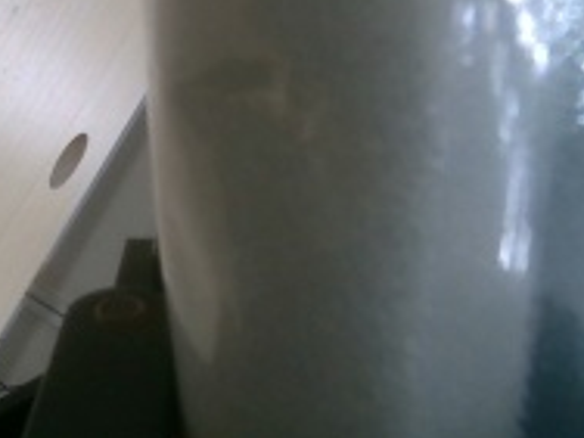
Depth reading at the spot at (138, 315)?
Approx. 7.8 cm
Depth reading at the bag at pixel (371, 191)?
Approx. 5.7 cm
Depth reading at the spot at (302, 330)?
Approx. 6.1 cm
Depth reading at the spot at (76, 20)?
Approx. 39.7 cm
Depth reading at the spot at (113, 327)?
Approx. 7.6 cm
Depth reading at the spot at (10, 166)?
Approx. 42.2 cm
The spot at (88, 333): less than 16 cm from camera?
Yes
